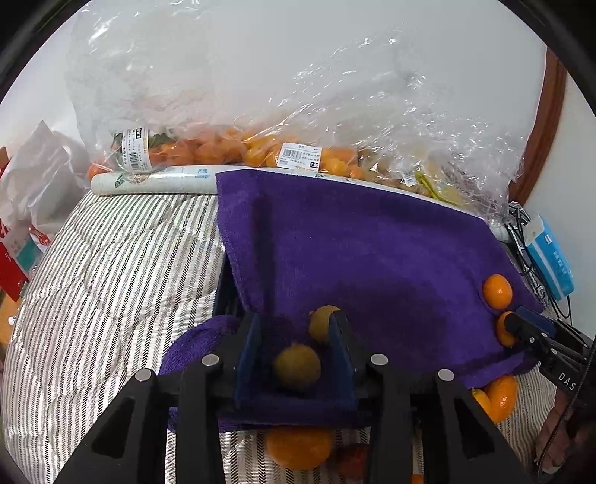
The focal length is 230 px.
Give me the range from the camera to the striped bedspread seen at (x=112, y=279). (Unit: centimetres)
Approximately 15.3 cm.

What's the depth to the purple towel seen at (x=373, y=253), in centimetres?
Approximately 21.0 cm.

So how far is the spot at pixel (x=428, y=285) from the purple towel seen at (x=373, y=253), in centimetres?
Approximately 6.4 cm.

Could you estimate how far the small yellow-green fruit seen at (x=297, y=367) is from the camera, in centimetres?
Approximately 11.0 cm.

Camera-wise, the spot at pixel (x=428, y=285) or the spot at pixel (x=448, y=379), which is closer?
The spot at pixel (x=448, y=379).

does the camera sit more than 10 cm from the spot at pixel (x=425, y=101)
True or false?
True.

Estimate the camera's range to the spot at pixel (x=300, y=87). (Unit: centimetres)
Approximately 24.5 cm.

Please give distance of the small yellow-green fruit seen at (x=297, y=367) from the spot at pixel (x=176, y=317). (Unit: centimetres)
Approximately 9.5 cm.

